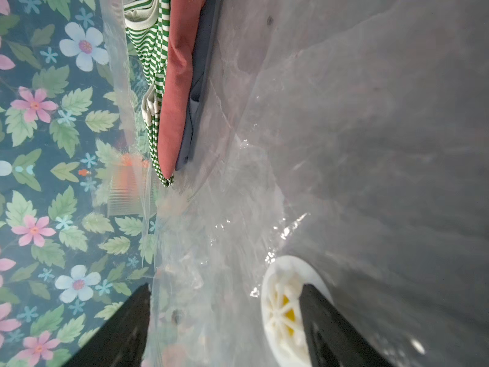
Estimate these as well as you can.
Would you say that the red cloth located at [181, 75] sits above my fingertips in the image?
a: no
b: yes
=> b
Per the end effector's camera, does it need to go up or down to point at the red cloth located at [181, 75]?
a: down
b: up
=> b
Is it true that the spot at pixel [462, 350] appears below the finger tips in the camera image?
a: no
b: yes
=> b
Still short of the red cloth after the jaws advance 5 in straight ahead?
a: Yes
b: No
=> a
